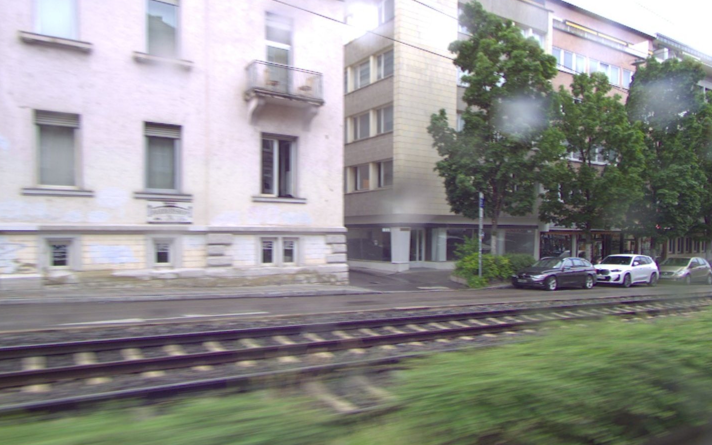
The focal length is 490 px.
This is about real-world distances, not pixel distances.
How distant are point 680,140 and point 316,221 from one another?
2623cm

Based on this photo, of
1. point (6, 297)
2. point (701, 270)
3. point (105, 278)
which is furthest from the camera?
point (701, 270)

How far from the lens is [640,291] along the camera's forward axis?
62.6ft

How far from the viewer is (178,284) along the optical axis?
50.3 feet

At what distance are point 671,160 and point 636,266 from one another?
1006cm

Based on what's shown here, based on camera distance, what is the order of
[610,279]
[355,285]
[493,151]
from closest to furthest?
[355,285]
[493,151]
[610,279]

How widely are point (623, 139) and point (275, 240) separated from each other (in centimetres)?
1926

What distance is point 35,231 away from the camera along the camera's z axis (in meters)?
13.6

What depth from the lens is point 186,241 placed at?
16282 mm

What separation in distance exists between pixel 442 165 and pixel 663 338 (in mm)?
20187

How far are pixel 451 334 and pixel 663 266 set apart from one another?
2603cm

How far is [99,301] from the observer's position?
39.9 feet

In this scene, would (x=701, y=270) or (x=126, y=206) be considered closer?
(x=126, y=206)

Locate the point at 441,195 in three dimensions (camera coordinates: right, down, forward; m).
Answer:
(4.64, -1.41, 27.98)

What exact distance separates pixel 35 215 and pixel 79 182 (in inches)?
60.5

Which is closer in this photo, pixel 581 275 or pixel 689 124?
pixel 581 275

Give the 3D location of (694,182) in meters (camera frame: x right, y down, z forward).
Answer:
(21.60, -2.38, 34.00)

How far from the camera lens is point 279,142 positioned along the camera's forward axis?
1937 centimetres

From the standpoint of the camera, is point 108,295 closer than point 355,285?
Yes

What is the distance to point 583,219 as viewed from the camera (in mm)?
29709

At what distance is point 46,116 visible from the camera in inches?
554

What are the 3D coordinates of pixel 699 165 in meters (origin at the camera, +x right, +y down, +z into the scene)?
(23.96, -3.79, 37.23)

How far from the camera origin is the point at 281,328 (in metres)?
9.03
